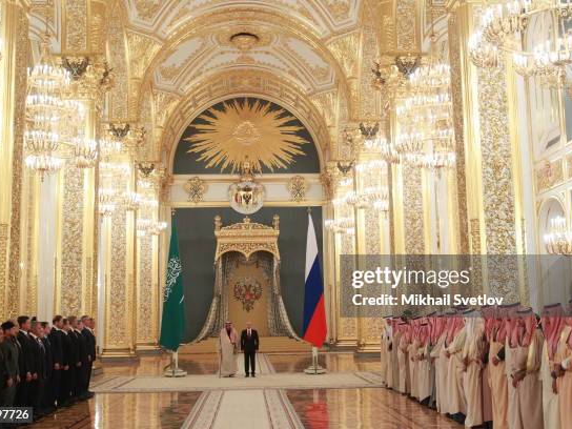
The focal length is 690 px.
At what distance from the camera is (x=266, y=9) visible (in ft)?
67.8

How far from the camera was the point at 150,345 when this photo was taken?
25142 mm

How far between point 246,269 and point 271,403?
17.3 meters

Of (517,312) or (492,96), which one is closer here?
(517,312)

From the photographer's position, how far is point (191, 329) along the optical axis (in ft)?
88.5

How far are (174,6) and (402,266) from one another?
10639 millimetres

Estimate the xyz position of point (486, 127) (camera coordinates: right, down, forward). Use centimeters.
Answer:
(272, -118, 942)

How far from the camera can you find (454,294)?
11713 millimetres

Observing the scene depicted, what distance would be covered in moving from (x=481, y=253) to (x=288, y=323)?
17615mm

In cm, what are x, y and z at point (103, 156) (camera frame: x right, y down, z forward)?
(-474, -152, 1794)

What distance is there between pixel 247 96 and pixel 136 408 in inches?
773

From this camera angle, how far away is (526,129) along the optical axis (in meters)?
12.4

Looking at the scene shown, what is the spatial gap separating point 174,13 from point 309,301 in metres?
9.72

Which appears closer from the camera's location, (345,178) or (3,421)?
(3,421)

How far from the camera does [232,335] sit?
1598 cm

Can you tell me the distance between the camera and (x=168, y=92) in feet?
83.4

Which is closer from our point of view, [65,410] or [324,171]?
[65,410]

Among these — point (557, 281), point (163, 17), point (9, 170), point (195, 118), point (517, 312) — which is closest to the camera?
point (517, 312)

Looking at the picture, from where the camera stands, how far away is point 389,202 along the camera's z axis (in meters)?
15.0

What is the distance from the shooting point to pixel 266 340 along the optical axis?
2609cm

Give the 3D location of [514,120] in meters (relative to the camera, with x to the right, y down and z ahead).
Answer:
(3.09, -1.27, 9.37)

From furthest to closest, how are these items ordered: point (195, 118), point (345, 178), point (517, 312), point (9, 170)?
point (195, 118) > point (345, 178) > point (9, 170) > point (517, 312)

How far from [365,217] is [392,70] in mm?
6814
